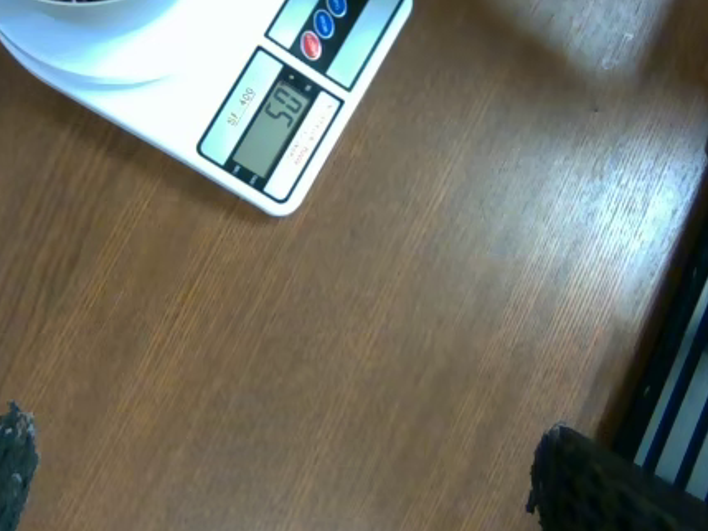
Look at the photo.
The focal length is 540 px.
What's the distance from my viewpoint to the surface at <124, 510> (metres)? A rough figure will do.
0.28 metres.
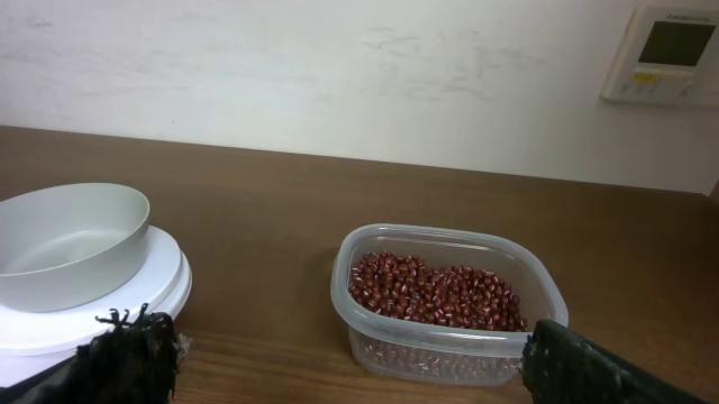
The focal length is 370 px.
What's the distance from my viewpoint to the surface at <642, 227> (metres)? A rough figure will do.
0.50 metres.
